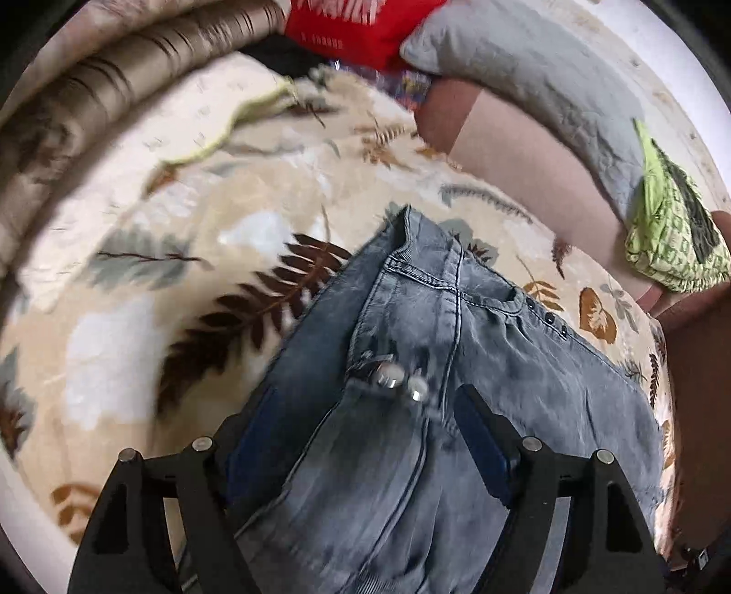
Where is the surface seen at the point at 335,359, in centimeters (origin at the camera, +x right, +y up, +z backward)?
(-1.8, -2.9, -17.5)

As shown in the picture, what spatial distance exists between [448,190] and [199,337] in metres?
0.363

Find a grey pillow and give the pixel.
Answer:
[539, 82]

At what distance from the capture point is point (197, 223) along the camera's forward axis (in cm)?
16.7

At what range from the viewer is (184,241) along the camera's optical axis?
177 millimetres

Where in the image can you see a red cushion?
(357,27)

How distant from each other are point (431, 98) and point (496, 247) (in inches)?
14.23

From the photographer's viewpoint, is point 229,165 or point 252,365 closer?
point 252,365

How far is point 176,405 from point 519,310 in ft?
0.978

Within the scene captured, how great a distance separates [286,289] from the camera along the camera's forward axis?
0.199 metres

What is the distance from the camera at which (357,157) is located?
12.57 inches

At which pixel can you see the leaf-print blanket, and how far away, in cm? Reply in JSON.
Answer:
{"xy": [150, 256], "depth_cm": 16.9}

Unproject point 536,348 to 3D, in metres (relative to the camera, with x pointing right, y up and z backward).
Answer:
(0.170, -0.035, -0.240)

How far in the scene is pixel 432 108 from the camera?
0.438 meters

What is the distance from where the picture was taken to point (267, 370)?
16.4 cm

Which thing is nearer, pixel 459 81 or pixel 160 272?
pixel 160 272

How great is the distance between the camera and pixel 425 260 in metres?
0.245

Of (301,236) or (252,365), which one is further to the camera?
(301,236)

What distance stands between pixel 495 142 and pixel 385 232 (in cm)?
38.0

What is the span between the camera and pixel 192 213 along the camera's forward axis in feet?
0.655
